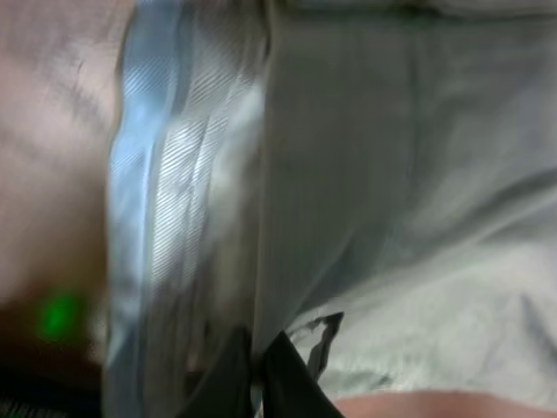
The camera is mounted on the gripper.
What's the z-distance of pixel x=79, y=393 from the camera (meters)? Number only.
0.202
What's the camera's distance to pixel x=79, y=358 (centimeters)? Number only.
19.7
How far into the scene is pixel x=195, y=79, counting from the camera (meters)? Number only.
0.135
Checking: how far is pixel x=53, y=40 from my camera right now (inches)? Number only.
4.7
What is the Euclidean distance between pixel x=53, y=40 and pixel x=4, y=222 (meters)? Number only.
0.079
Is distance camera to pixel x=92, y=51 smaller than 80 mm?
No
